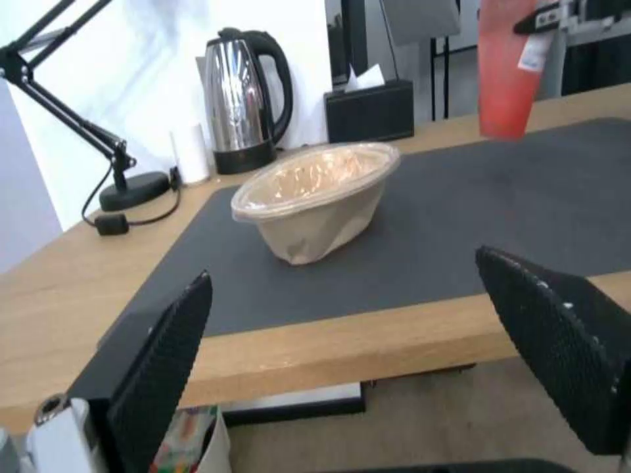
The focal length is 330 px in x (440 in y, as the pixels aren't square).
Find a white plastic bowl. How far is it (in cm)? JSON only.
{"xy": [312, 201], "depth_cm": 29.9}
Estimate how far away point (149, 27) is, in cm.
79.6
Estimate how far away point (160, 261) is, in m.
0.44
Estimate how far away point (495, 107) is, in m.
0.39
